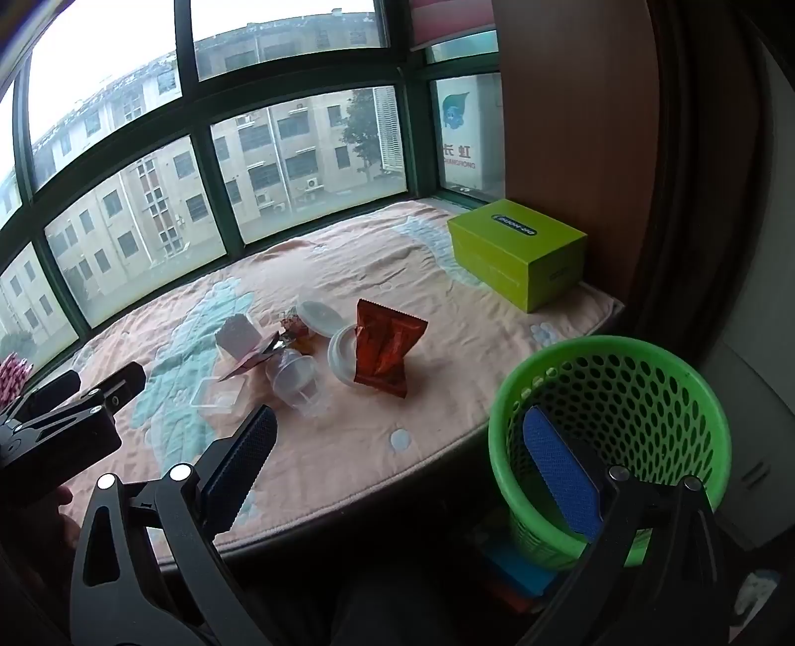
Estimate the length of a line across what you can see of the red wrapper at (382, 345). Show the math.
Real size: about 9.2 cm
Endpoints: (371, 386), (393, 310)
Size in pixels = sqrt((393 - 371)^2 + (386 - 310)^2) = 79 px
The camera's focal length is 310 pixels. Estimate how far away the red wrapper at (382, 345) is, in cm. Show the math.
Distance = focal length * real size / size in pixels = 310 * 9.2 / 79 = 36.1 cm
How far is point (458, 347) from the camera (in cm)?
39.2
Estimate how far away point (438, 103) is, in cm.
78.3
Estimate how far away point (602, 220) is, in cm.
38.4
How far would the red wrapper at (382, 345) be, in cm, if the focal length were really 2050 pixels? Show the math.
Distance = focal length * real size / size in pixels = 2050 * 9.2 / 79 = 238.7 cm
